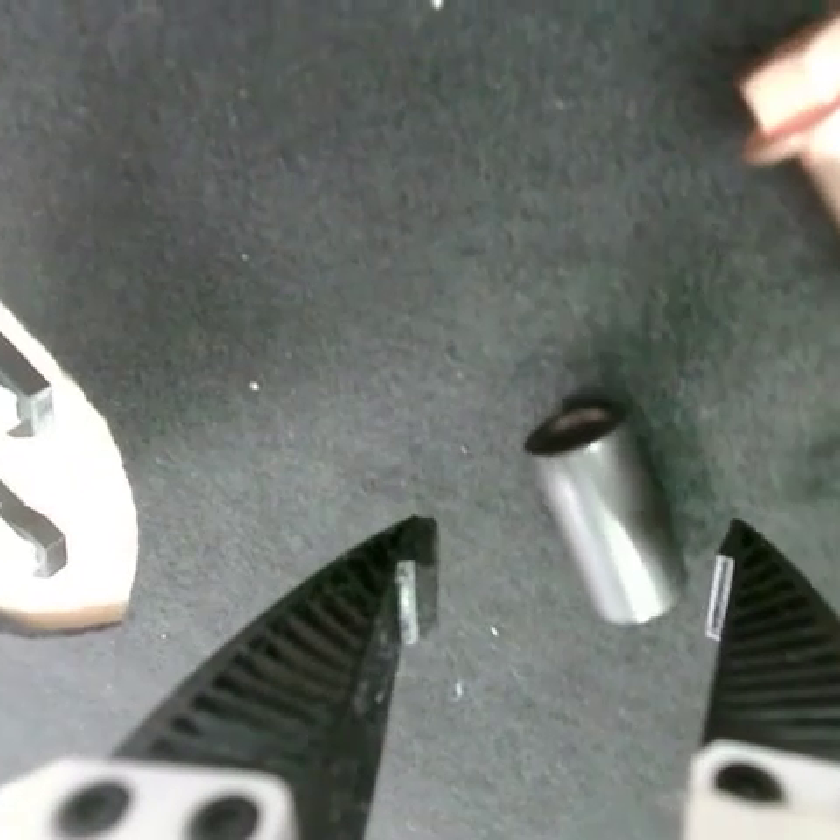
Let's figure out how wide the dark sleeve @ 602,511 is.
Something like 2.2 cm.

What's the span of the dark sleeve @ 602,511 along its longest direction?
Approximately 4.9 cm.

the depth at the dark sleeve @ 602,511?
Maybe 15.4 cm.

